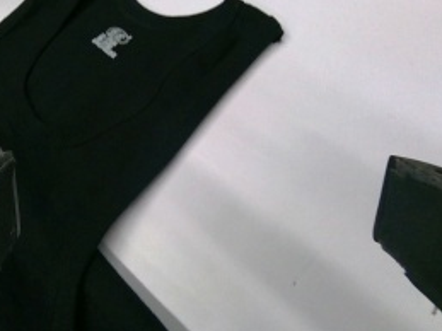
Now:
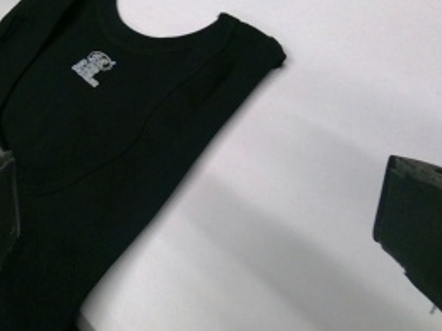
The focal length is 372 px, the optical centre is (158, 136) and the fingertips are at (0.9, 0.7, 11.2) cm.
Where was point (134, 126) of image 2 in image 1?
[150, 90]
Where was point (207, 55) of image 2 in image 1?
[214, 31]
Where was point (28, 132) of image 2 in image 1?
[52, 95]
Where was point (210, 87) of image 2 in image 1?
[217, 58]
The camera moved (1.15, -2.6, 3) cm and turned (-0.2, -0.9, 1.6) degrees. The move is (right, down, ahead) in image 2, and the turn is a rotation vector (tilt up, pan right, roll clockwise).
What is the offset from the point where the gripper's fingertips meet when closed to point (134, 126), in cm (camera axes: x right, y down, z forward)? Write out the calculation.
Same point in image 1: (150, 90)
Lens distortion: small
Without the rotation = (150, 90) rotated by (0.2, 0.9, -1.6) degrees = (155, 89)
Parallax in y = 89 − 126 = -37 px
Pixels from centre = 89 − 136 = -47 px
Depth = (focal length × move down − pixels from centre × move ahead) ÷ parallax = (372 × (-2.6) − (-47) × 3) ÷ (-37) = (-967.2 − (-141)) ÷ (-37) = -826.2 ÷ (-37) = 22.3 cm
Right of the camera = (x − centre x) × depth ÷ focal length = (134 − 158) × 22.3 ÷ 372 = -1.4 cm
Down from the camera = (y − centre y) × depth ÷ focal length = (126 − 136) × 22.3 ÷ 372 = -0.6 cm
From the fingertips = (right, down, depth) − fingertips = (-1.4, -0.6, 22.3) − (0.9, 0.7, 11.2) = (-2.3, -1.3, 11.1) cm
Between the fingers? no
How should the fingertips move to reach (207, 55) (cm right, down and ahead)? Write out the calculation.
Same point in image 1: (214, 31)
Lens distortion: small
Without the rotation = (214, 31) rotated by (0.2, 0.9, -1.6) degrees = (217, 28)
Parallax in y = 28 − 55 = -27 px
Pixels from centre = 28 − 136 = -108 px
Depth = (focal length × move down − pixels from centre × move ahead) ÷ parallax = (372 × (-2.6) − (-108) × 3) ÷ (-27) = (-967.2 − (-324)) ÷ (-27) = -643.2 ÷ (-27) = 23.8 cm
Right of the camera = (x − centre x) × depth ÷ focal length = (207 − 158) × 23.8 ÷ 372 = 3.1 cm
Down from the camera = (y − centre y) × depth ÷ focal length = (55 − 136) × 23.8 ÷ 372 = -5.2 cm
From the fingertips = (right, down, depth) − fingertips = (3.1, -5.2, 23.8) − (0.9, 0.7, 11.2) = (2.2, -5.9, 12.6) cm
Between the fingers? no
